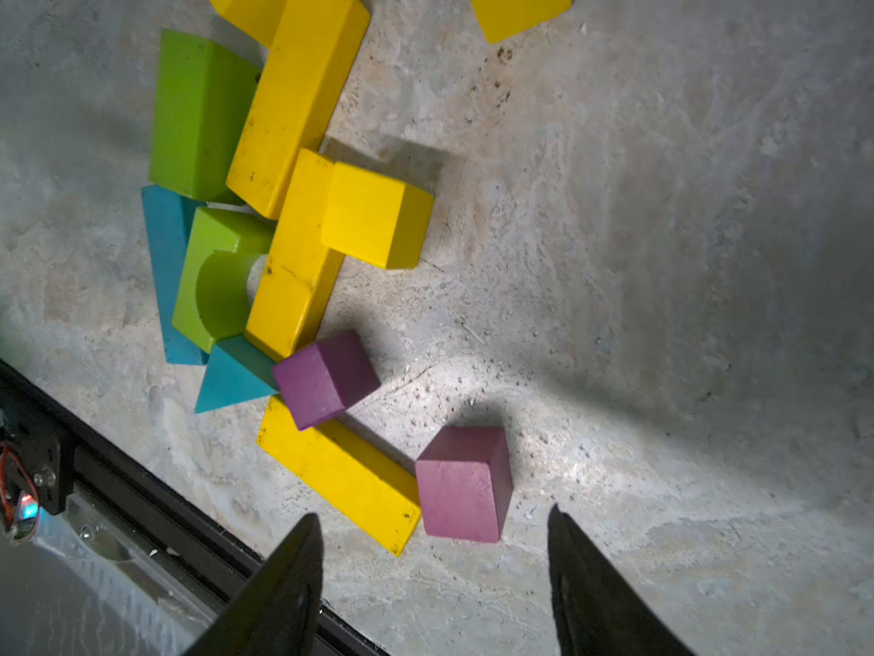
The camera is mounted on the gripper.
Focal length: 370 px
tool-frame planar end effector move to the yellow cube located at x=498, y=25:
2.5 cm right, then 11.9 cm up
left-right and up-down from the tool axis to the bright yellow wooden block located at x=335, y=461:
4.4 cm left, then 4.4 cm down
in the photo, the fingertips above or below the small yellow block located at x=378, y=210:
below
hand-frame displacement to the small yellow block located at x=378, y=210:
1.8 cm left, then 6.2 cm up, then 7.4 cm forward
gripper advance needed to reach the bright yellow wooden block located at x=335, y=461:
6.6 cm
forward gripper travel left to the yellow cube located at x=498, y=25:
10.4 cm
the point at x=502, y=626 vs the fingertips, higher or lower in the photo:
lower
